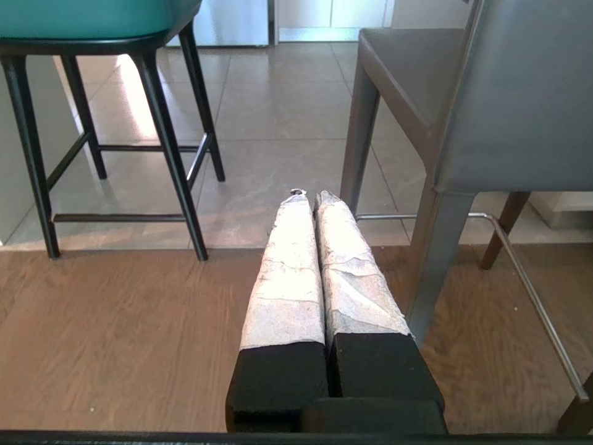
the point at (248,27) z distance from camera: 233.2 centimeters
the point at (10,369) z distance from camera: 79.2 centimeters
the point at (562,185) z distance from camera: 38.5 centimeters
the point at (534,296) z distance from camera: 81.0 centimeters
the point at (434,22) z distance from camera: 184.5 centimeters
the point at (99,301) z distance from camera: 93.3 centimeters
